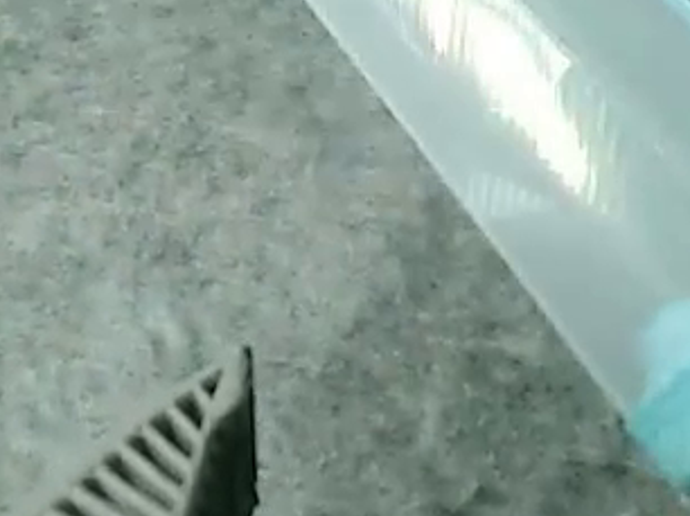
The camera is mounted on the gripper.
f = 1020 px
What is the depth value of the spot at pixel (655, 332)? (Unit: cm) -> 12.1 cm
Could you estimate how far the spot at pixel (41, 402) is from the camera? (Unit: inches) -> 8.3 in
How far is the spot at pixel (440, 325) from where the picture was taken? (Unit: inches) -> 8.3 in
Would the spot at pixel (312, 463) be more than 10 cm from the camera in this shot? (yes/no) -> Yes
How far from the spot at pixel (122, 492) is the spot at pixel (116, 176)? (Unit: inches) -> 5.4 in
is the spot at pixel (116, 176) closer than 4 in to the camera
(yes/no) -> No
